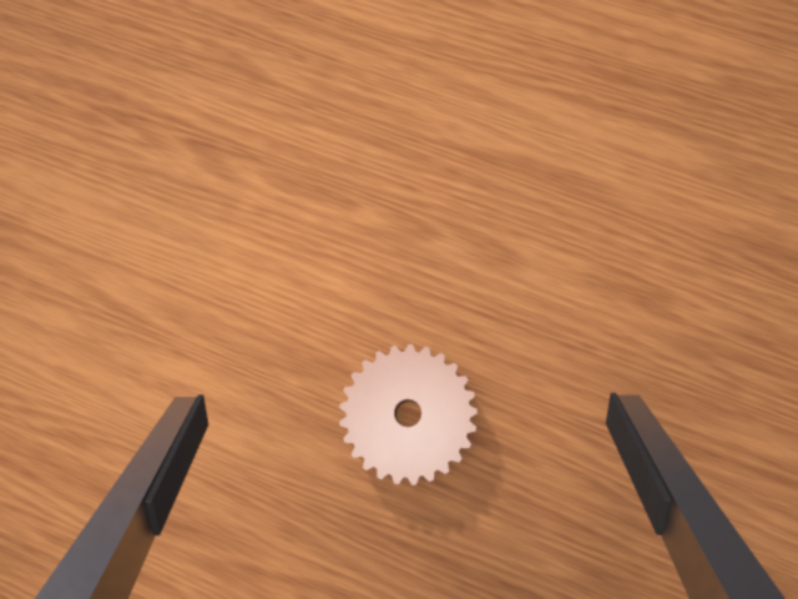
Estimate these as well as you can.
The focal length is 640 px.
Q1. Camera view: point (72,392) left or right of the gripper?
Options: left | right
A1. left

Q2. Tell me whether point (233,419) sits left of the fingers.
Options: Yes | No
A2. Yes

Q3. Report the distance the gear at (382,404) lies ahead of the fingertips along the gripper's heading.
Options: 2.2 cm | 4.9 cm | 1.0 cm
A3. 4.9 cm

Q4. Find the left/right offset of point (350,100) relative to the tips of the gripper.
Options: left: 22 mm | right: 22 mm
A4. left: 22 mm

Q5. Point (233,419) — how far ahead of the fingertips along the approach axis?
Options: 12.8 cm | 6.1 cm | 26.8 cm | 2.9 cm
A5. 6.1 cm

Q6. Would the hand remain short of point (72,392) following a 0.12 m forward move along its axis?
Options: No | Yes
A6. No

